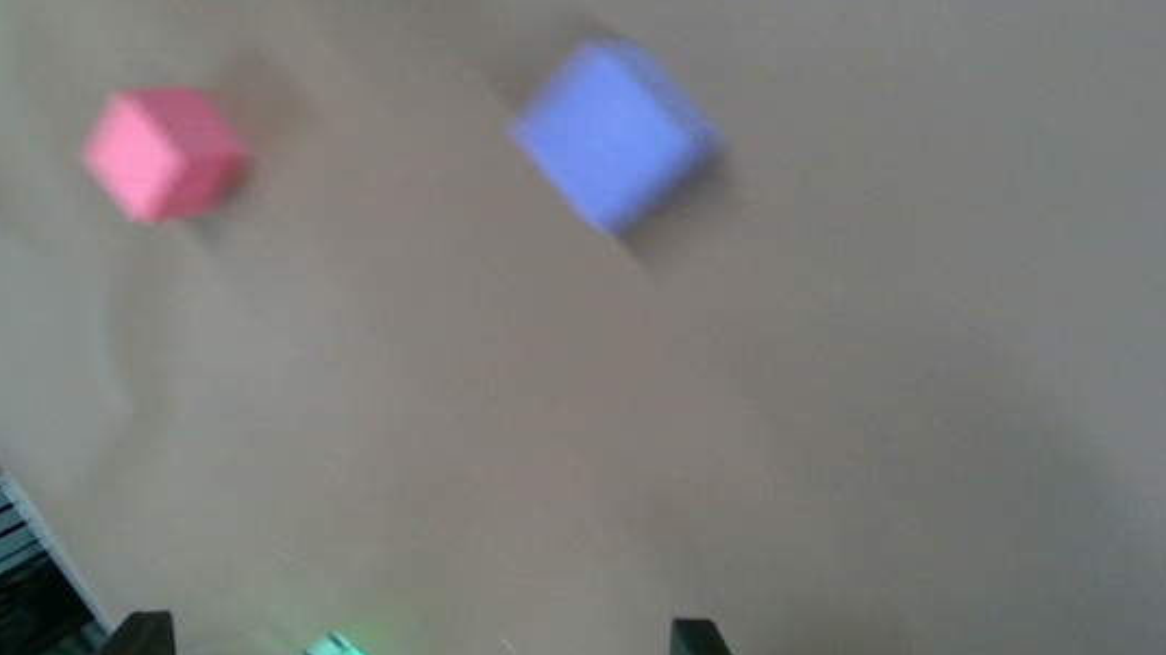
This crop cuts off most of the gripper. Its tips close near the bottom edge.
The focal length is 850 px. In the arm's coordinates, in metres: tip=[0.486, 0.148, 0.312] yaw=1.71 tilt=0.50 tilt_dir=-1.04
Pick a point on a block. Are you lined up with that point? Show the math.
Block: at (164, 153)
Spot straight below the gripper: (732, 281)
Gap right in the picture ≈ -0.328 m
Gap up in the picture ≈ 0.058 m
Picture right, in the arm's axes = (cos(yaw), sin(yaw)) = (cos(1.71), sin(1.71)) = (-0.139, 0.990)
Picture up, in the arm's axes = (-sin(yaw), cos(yaw)) = (-0.990, -0.139)
Move = gap right * picture right + gap up * picture up = -0.328 * (-0.139, 0.990) + 0.058 * (-0.990, -0.139) = (-0.012, -0.333) m
New position = tip + move = (0.486, 0.148) + (-0.012, -0.333) = (0.474, -0.185) m
Distance to move = sqrt((-0.012)^2 + (-0.333)^2) = 0.333 m
Lined up (within 0.02 m)? 0.333 >= 0.02, so no
